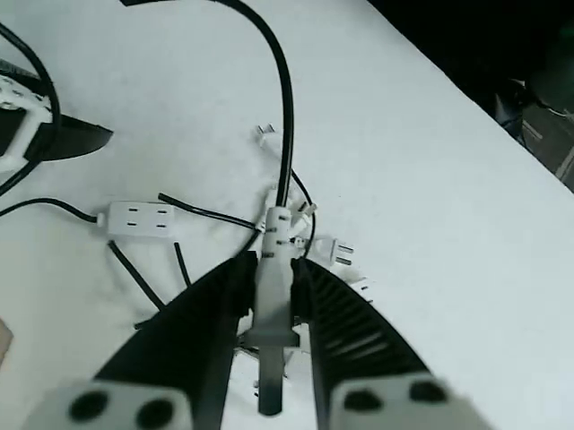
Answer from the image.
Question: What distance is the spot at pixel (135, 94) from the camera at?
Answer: 14.6 in

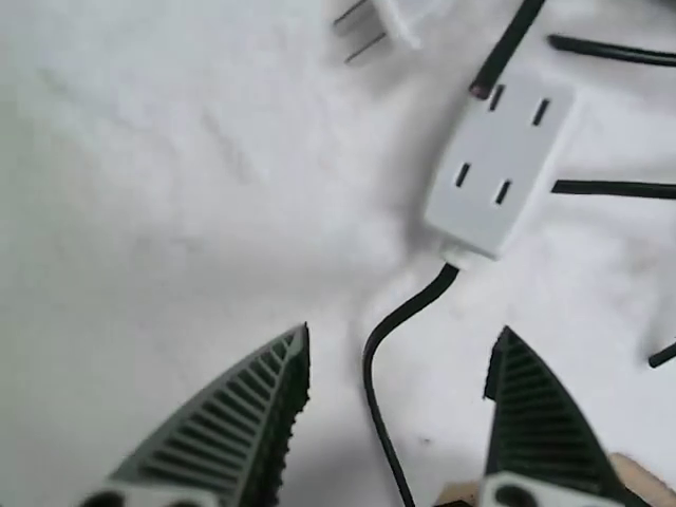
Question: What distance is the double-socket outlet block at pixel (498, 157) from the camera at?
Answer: 5.2 in

